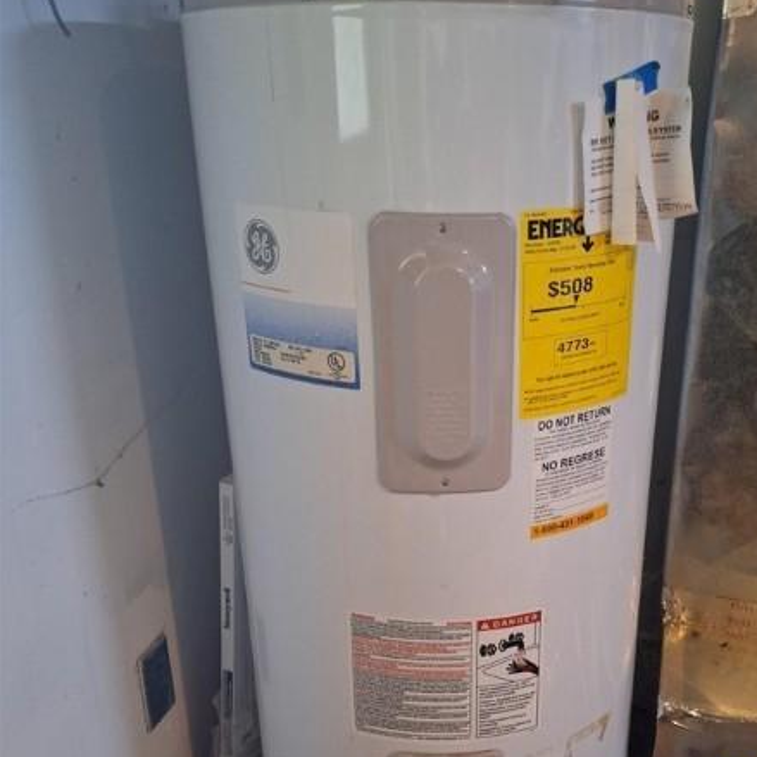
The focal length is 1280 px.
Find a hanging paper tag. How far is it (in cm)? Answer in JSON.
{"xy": [637, 159], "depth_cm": 116.3}
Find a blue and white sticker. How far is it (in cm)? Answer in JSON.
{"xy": [299, 294], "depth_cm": 118.4}
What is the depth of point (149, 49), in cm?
144.1
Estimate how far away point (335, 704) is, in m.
1.390
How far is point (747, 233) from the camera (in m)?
1.545
